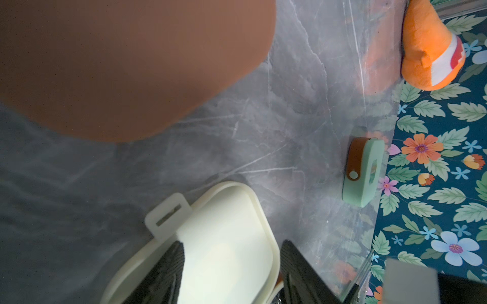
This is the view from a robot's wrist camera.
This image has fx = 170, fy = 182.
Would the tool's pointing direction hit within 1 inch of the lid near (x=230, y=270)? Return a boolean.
False

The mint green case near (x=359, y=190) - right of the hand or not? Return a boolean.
True

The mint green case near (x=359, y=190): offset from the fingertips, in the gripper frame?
Right: 7.7 inches / down: 3.3 inches / forward: 6.0 inches.

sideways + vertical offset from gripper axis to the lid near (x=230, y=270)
Left: 0.1 inches / down: 1.8 inches.

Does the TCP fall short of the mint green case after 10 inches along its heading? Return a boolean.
False

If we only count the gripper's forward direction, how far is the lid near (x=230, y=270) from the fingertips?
0.6 inches.

